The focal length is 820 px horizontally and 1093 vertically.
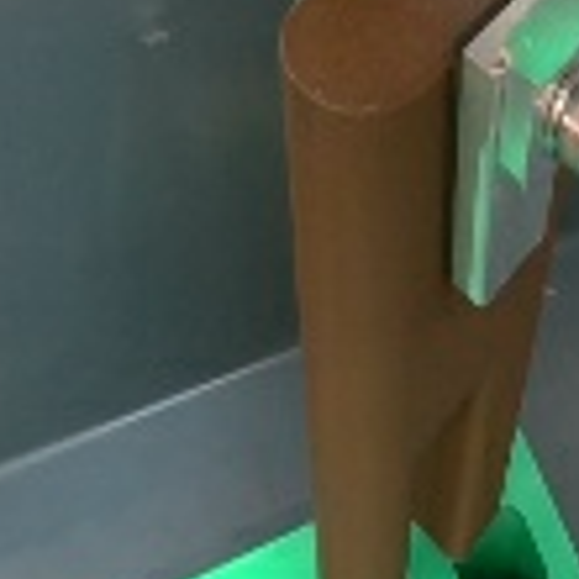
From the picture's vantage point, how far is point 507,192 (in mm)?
125

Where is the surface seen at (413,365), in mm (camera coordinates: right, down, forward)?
(23, 10, 147)

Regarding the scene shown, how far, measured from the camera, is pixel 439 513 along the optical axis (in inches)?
8.60

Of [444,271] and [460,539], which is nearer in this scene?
[444,271]

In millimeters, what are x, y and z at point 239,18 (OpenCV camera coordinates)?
(-17, -71, 297)

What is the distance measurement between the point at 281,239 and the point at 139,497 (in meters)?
0.097

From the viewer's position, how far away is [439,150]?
12.0cm

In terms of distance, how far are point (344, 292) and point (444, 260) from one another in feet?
0.061

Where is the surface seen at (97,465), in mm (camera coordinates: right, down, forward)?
(-78, 55, 347)

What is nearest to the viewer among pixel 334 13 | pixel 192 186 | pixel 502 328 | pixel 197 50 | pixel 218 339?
pixel 334 13

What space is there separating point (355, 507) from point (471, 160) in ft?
0.225

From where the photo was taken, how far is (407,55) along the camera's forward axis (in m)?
0.114

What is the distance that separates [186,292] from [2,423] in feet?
0.277

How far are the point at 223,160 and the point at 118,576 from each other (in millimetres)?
126

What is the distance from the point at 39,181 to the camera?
306 millimetres

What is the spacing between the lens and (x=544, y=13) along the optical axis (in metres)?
0.112

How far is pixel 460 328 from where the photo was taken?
154mm

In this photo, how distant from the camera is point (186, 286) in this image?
0.338 meters

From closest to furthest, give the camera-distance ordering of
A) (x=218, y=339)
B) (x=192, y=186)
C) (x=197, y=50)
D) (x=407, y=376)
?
(x=407, y=376), (x=197, y=50), (x=192, y=186), (x=218, y=339)

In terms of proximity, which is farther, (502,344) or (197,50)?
(197,50)

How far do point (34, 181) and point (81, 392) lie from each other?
7.4cm

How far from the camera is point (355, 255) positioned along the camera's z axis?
126mm

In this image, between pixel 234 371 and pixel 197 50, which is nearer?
pixel 197 50
